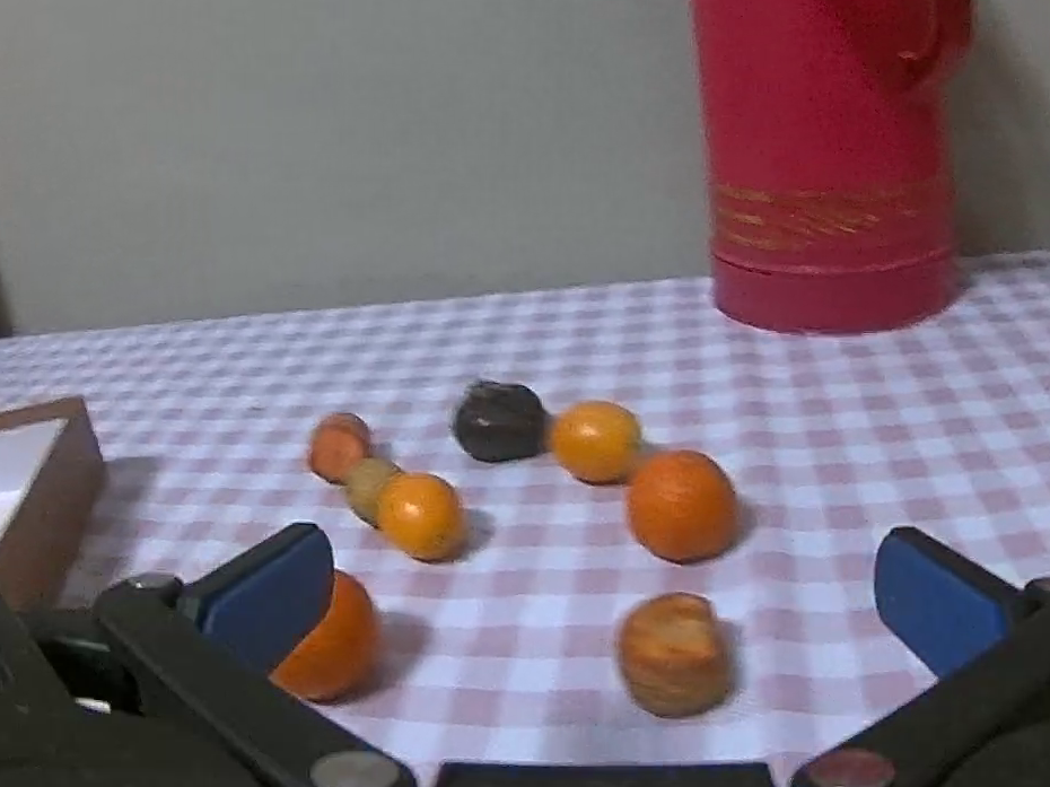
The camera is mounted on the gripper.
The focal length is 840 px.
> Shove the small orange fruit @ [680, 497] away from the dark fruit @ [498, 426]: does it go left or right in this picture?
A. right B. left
A
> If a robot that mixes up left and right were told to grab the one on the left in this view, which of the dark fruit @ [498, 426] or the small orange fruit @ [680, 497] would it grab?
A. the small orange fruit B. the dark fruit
A
